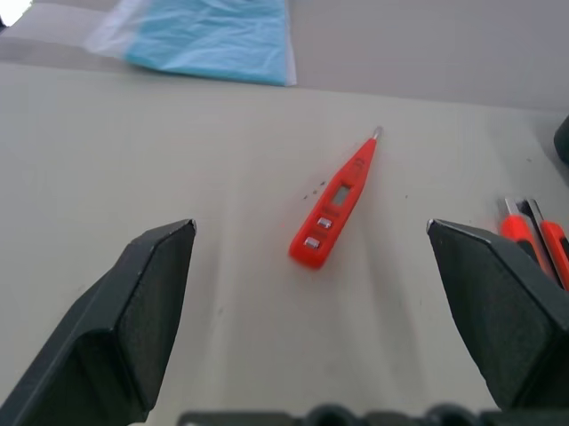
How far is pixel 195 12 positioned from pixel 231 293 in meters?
0.250

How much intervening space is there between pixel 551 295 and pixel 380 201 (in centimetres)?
13.1

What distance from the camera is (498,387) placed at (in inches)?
2.79

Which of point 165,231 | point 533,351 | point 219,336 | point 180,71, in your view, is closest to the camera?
point 533,351

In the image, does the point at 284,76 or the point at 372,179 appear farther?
the point at 284,76

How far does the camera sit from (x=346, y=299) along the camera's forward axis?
15.6 cm

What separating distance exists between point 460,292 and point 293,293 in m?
0.081

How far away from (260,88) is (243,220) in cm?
11.9

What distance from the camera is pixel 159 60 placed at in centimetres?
24.4

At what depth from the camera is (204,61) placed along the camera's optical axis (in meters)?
0.251

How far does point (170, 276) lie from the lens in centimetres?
8.1

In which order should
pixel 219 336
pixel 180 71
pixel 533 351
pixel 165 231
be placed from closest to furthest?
pixel 533 351 → pixel 165 231 → pixel 219 336 → pixel 180 71

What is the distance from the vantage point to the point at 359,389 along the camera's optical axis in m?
0.133

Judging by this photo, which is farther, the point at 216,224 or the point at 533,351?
the point at 216,224

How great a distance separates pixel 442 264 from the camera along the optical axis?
0.316 ft

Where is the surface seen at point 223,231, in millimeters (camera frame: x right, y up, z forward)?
(-30, -7, 170)

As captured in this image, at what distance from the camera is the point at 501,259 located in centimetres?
7.1

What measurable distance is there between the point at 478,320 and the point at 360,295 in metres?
0.081

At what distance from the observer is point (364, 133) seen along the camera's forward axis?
224 millimetres

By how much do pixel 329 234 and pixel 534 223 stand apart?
113mm

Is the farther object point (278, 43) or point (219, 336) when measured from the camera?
point (278, 43)

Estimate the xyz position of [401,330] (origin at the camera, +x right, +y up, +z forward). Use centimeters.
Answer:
(4.9, -4.8, 14.9)

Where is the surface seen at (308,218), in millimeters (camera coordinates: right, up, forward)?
(11, -1, 169)
